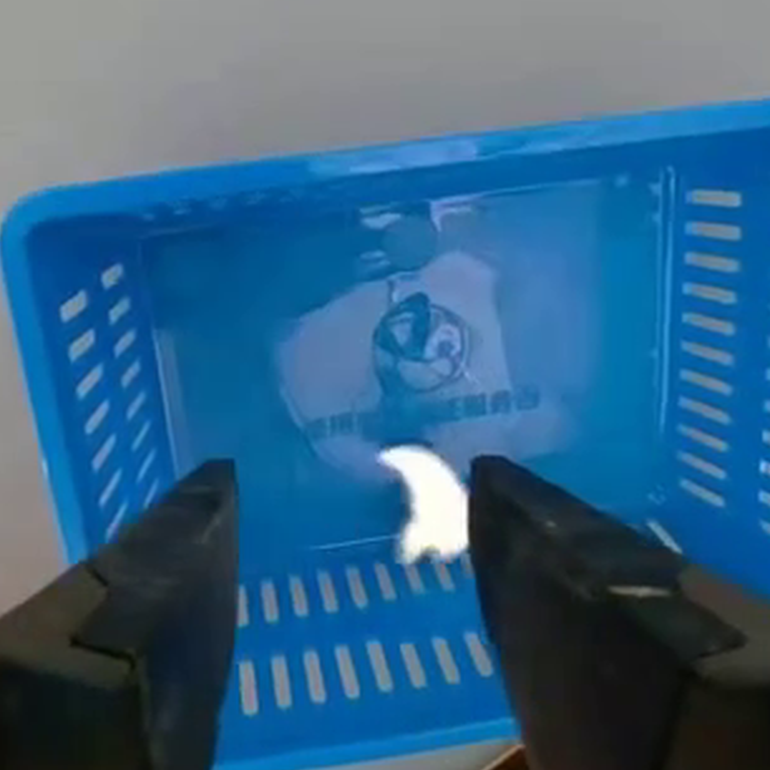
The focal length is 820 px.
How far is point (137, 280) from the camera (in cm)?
17.8
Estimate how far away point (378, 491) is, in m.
0.202
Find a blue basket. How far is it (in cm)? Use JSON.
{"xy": [600, 298], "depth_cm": 19.3}
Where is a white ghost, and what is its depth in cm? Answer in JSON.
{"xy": [439, 496], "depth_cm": 19.8}
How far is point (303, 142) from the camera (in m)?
0.177
